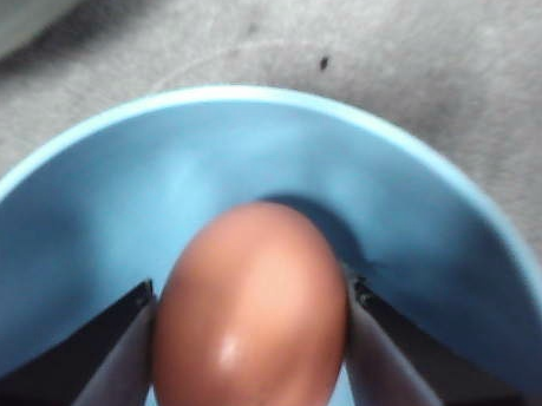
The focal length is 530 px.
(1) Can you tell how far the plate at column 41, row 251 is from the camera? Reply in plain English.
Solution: Around 11.8 cm.
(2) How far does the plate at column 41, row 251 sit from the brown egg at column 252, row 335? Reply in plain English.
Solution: That's roughly 5.3 cm.
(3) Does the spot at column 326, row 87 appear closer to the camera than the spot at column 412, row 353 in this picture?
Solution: No.
